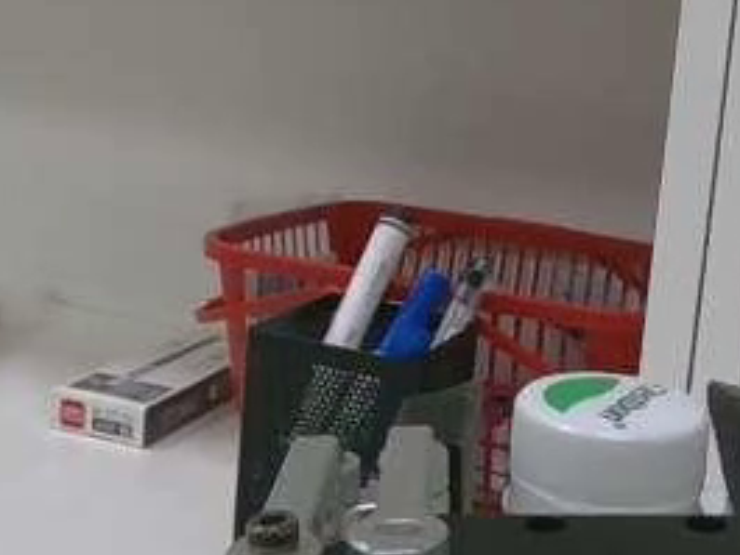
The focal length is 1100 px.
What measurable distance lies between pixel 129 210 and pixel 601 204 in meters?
0.348

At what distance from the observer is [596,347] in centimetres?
47.6

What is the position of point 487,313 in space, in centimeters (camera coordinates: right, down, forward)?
(5.3, 1.6, 48.9)

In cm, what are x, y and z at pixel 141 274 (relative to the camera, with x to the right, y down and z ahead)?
(-15.9, -0.4, 81.6)

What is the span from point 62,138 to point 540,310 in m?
0.475

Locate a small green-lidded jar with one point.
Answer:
(612,422)

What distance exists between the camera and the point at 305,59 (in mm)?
723

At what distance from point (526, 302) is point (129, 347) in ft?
1.184

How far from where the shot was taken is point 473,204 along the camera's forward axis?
0.685 m

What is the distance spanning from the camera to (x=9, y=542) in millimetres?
502

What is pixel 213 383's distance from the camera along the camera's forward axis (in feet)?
2.148

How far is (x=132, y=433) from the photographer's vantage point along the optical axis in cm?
60.0

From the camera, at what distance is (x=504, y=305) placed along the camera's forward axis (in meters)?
0.483

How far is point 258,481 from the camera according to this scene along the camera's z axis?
455 mm

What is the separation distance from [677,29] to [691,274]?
266mm
